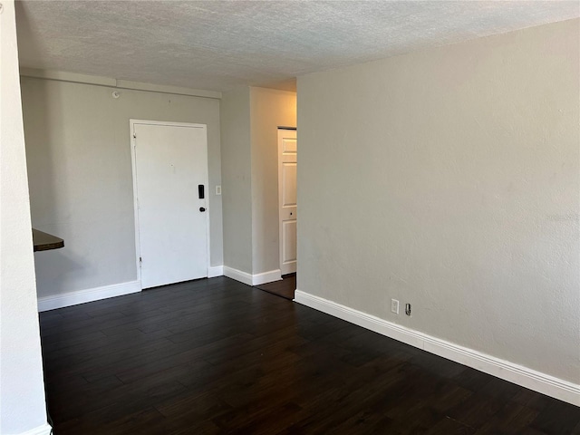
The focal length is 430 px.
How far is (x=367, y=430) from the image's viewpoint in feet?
7.81

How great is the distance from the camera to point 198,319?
13.3 feet

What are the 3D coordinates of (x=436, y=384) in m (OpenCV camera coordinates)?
(0.97, 1.11, 2.86)

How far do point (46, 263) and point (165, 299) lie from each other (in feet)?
3.94

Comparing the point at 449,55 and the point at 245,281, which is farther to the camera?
the point at 245,281

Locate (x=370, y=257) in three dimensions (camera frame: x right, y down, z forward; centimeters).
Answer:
(70, 35, 373)

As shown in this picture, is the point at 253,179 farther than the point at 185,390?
Yes

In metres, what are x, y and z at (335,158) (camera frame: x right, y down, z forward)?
(0.42, -0.54, 3.94)

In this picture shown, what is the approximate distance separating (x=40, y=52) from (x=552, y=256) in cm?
391

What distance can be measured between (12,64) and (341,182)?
2632 millimetres

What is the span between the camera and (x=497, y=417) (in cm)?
251

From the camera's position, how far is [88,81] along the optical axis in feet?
13.8

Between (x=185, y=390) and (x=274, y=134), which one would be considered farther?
(x=274, y=134)

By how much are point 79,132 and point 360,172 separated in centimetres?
281

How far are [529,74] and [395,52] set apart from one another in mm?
963

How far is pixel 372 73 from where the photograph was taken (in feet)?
11.6

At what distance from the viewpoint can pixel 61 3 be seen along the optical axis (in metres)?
2.27

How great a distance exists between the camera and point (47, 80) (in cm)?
405

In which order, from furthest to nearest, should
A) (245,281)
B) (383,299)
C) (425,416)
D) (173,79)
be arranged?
(245,281) > (173,79) > (383,299) > (425,416)

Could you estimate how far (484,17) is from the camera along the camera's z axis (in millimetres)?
2471

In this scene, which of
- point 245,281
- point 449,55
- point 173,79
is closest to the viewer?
point 449,55

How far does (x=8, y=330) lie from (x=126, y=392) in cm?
96

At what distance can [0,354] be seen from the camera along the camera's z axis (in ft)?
6.78
